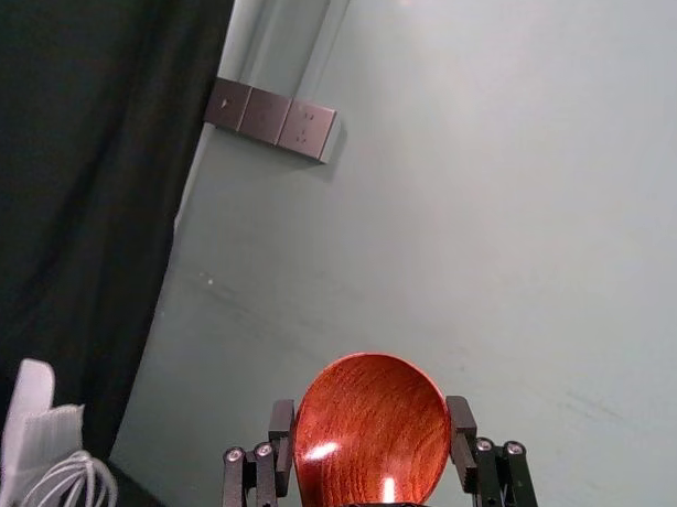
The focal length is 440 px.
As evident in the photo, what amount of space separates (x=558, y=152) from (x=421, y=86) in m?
0.24

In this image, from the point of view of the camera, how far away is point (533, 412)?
2.094 ft

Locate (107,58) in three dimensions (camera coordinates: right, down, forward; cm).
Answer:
(-38.7, -32.7, 72.4)

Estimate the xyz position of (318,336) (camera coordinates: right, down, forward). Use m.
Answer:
(-0.036, 0.147, 0.769)

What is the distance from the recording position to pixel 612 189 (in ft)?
1.98

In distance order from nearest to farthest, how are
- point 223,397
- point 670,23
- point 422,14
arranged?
point 670,23, point 422,14, point 223,397

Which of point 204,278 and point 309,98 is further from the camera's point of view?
point 204,278

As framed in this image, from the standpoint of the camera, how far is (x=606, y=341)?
0.60 metres

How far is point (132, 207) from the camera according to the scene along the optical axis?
82.7cm

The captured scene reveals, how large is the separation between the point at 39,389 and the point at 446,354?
21.91 inches

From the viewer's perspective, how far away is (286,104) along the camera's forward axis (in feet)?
2.47

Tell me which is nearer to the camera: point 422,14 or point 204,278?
point 422,14

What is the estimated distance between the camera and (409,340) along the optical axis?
0.71 meters

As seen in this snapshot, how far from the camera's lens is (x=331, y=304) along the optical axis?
76.1 cm

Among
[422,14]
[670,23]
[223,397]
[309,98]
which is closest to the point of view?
[670,23]

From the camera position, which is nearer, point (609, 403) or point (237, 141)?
point (609, 403)

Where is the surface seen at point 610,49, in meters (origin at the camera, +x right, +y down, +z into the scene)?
(0.381, -0.287, 0.602)

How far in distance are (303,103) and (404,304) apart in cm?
38.1

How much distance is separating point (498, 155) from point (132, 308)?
0.73m

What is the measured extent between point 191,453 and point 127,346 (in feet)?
0.82

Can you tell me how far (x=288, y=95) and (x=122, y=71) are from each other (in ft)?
0.94

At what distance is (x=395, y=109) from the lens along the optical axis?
2.368 feet

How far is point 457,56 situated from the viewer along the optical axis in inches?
26.89
